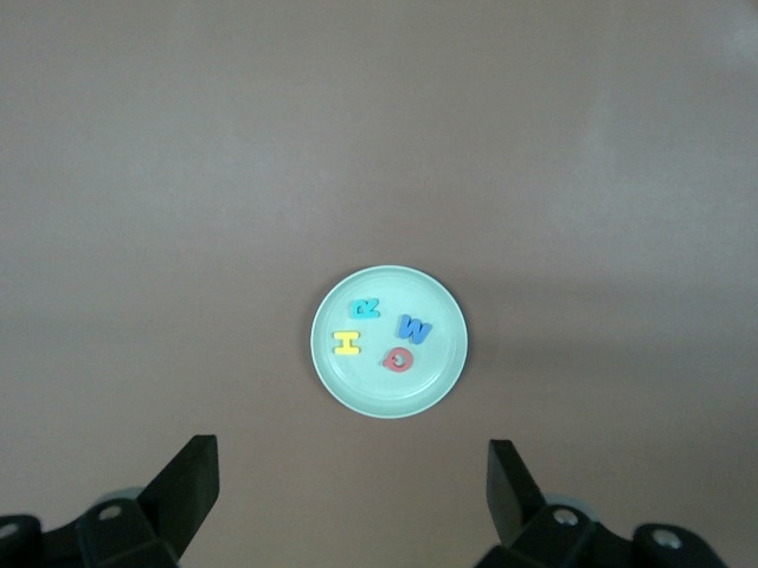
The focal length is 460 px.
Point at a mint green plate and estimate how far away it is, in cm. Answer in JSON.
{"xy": [380, 385], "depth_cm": 61.2}
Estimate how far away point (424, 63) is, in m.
0.57
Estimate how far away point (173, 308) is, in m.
0.60
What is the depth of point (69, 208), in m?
0.58
